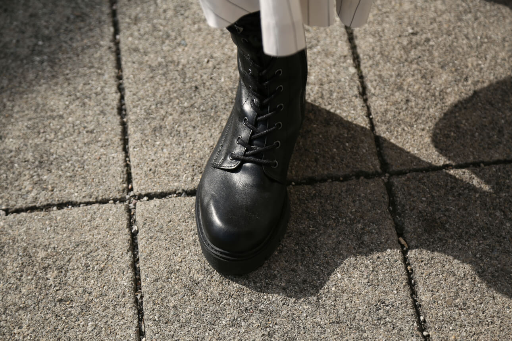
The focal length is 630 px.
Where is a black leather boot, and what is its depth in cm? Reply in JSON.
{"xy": [253, 157], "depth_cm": 75.1}
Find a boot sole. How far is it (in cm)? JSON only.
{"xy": [245, 257], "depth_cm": 72.8}
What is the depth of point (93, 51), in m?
0.951
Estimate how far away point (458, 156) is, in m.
0.837
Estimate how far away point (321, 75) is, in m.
0.915
